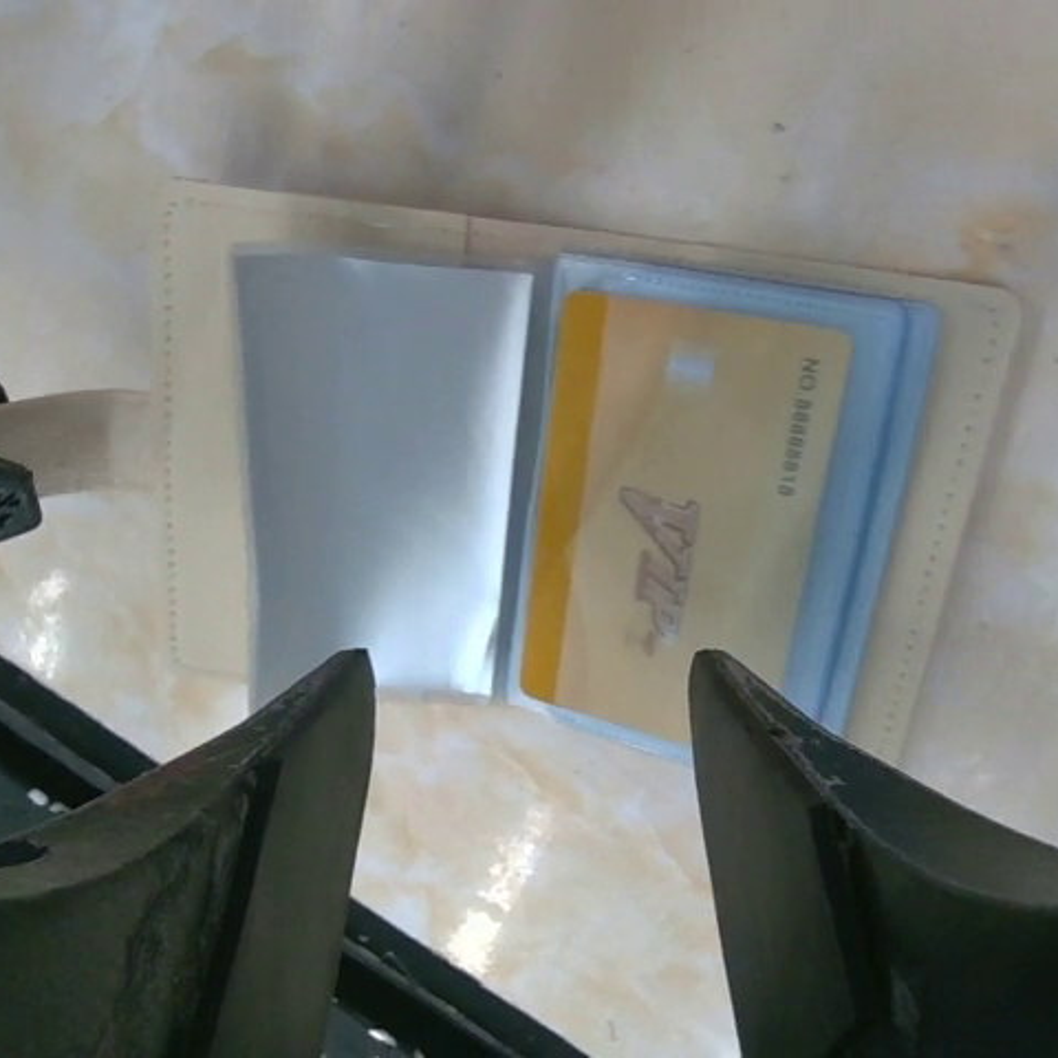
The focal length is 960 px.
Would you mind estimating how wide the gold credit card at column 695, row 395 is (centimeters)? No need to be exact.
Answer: 5 centimeters
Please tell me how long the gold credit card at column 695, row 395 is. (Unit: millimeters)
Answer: 85 millimeters
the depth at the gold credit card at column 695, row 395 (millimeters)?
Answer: 175 millimeters
